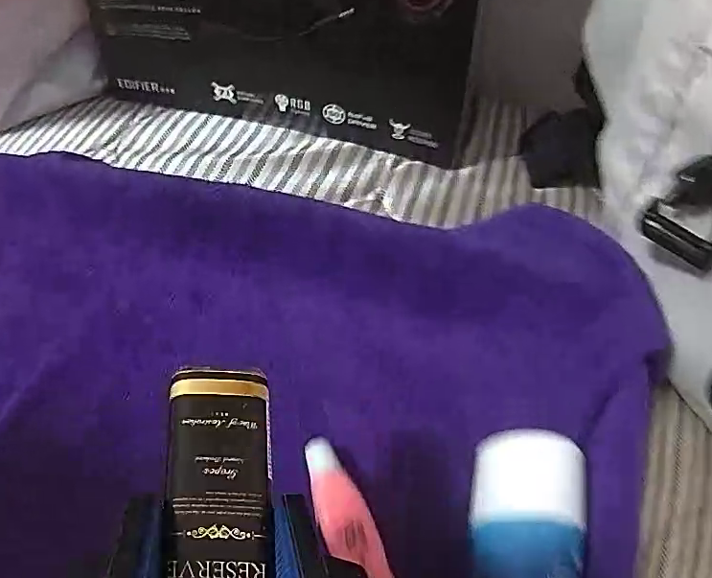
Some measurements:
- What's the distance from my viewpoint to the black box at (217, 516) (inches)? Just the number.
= 4.3
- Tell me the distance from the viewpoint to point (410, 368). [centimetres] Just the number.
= 21.9
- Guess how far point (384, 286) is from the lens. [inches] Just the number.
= 8.9
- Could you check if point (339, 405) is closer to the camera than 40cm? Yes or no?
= Yes.
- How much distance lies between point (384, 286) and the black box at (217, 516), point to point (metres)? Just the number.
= 0.133
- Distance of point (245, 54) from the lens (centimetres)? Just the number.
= 28.6
